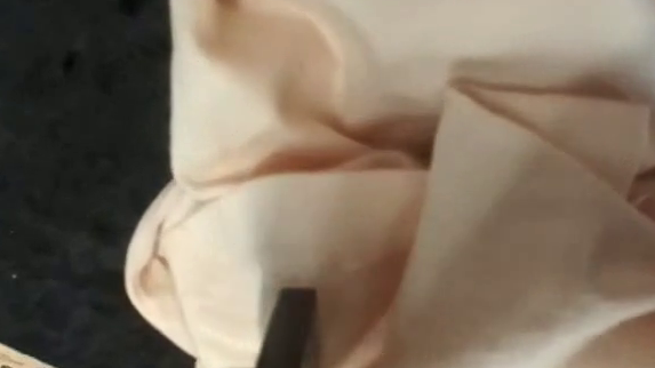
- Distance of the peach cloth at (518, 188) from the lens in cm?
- The peach cloth at (518, 188) sits about 15.6 centimeters away.
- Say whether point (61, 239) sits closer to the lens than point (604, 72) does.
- no
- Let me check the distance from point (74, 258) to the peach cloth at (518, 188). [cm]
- Estimated: 14.8 centimeters.
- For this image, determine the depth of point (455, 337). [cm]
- Looks like 15.8 centimeters.
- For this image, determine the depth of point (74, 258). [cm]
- Around 25.2 centimeters.
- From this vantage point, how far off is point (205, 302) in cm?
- Close to 19.0 centimeters.
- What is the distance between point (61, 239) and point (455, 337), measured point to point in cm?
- Just about 13.6 centimeters.
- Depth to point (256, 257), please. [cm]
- That's 17.4 centimeters.
